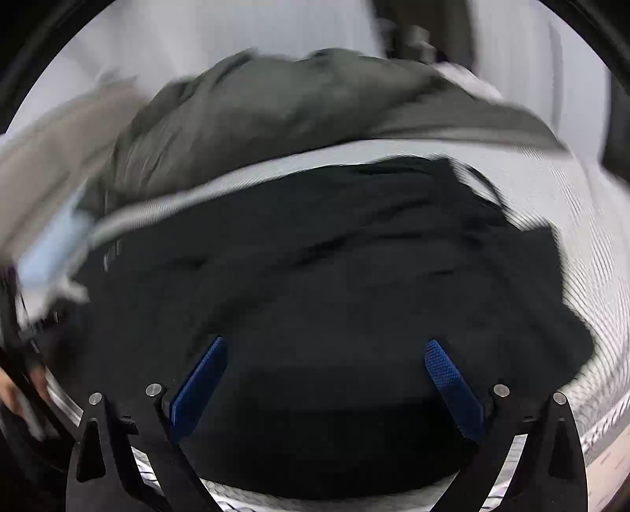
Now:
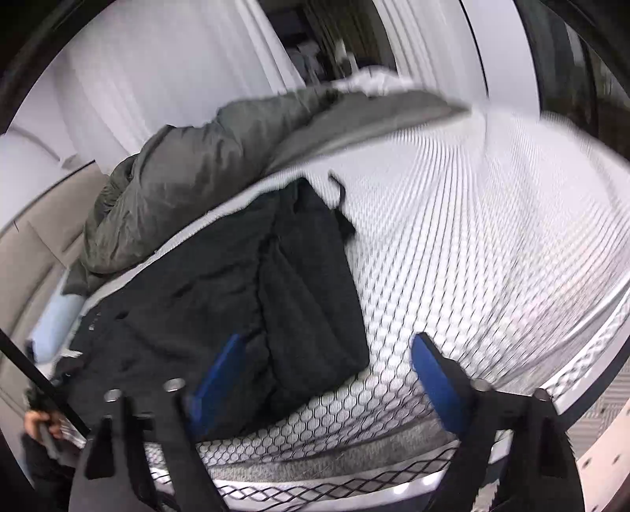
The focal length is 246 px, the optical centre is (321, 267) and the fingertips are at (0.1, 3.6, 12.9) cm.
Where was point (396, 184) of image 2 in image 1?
[550, 205]
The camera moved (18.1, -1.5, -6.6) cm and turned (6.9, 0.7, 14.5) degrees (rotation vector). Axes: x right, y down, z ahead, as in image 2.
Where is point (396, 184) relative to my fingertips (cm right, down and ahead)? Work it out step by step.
In image 1: (550, 205)
Lens distortion: too large to triangulate
Estimated depth ≈ 32.0 cm
Right of the camera ≈ 10.5 cm
Down from the camera ≈ -11.7 cm
Offset = (right, down, depth) − fingertips = (10.5, -11.7, 32.0) − (0.1, 3.6, 12.9) = (10.4, -15.3, 19.1) cm
If I closed now, would that point be between the fingertips? no
